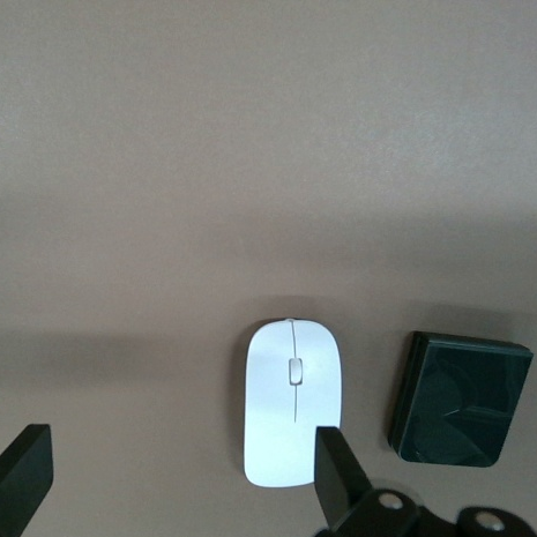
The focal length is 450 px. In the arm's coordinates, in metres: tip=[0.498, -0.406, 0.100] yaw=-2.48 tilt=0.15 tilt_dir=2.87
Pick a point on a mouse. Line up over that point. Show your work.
Mouse: pixel (292, 398)
Where the gripper would land: (178, 349)
Offset right in the image ≈ 0.064 m
Offset up in the image ≈ -0.026 m
Image right, in the arm's axes = (cos(yaw), sin(yaw)) = (cos(-2.48), sin(-2.48)) = (-0.789, -0.614)
Image up, in the arm's axes = (-sin(yaw), cos(yaw)) = (0.614, -0.789)
Move = offset right × image right + offset up × image up = 0.064 × (-0.789, -0.614) + (-0.026) × (0.614, -0.789) = (-0.066, -0.019) m
Target = tip + move = (0.498, -0.406) + (-0.066, -0.019) = (0.432, -0.425) m
Distance to move = √((-0.066)² + (-0.019)²) = 0.069 m
Lined up already (within 0.02 m)? 0.069 ≥ 0.02, so no
